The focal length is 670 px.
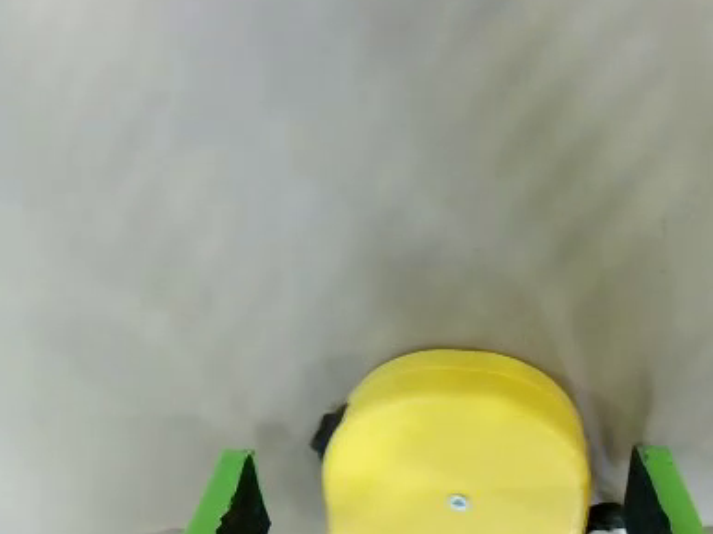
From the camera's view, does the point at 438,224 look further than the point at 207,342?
No

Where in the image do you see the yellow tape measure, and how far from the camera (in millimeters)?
(459,470), 129 millimeters

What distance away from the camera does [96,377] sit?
0.556ft

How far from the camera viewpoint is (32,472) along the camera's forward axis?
194 mm

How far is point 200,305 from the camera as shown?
6.02 inches

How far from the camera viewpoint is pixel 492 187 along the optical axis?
0.128 metres

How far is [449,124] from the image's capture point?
0.125 meters

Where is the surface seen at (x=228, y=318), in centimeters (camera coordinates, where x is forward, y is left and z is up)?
(15.3, 3.0, -1.2)

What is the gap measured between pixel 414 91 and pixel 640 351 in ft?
0.239

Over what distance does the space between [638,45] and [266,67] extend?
7.2 centimetres

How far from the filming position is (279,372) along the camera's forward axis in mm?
155

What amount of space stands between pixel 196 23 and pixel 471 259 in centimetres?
7.4

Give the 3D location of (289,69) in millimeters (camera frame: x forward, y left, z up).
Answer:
(127, 14, 39)

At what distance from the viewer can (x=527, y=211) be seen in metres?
0.128

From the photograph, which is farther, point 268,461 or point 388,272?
point 268,461

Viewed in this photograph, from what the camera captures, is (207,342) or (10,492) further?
(10,492)

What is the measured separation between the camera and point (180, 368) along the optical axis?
0.162m

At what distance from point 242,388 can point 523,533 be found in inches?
2.90
